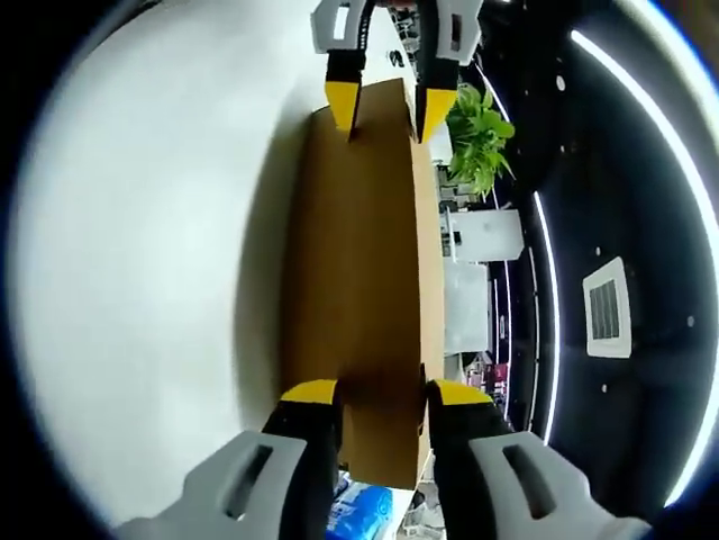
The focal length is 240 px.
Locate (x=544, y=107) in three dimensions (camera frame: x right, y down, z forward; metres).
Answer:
(2.620, -2.619, 2.297)

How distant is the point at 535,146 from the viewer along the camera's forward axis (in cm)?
302.2

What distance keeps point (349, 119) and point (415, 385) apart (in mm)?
161

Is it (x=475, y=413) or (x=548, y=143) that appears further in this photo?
(x=548, y=143)

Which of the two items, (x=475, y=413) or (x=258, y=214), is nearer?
(x=475, y=413)

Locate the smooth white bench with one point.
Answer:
(146, 281)

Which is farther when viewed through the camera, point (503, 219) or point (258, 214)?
point (503, 219)

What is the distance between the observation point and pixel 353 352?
0.378 feet

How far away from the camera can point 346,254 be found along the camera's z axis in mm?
128

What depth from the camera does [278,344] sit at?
0.144 metres

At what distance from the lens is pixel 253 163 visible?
0.129 metres

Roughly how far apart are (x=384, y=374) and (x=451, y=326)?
41.97 inches

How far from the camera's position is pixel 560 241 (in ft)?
9.629

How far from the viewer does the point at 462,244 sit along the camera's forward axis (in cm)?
527.1

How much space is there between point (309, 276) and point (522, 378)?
5.861 metres

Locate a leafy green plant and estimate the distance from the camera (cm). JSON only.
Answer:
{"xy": [481, 141], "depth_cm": 58.0}

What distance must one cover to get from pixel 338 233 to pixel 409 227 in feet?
0.138

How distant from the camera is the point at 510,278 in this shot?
4.947m

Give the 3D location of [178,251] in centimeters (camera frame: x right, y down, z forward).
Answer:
(-9.6, -1.1, 8.3)
